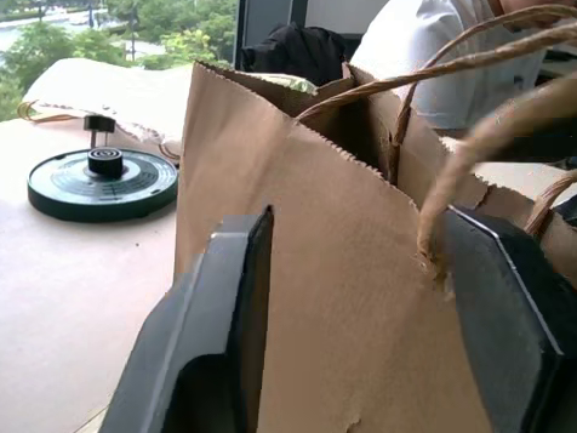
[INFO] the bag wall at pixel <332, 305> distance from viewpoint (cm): 12.9
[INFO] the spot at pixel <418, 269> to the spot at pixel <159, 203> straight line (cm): 30.3
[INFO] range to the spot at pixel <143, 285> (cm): 30.2
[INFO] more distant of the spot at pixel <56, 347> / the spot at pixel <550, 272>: spot at pixel <56, 347>
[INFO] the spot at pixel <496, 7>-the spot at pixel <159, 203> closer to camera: spot at pixel <159, 203>
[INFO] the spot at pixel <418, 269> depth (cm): 11.2
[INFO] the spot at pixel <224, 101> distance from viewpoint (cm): 19.0
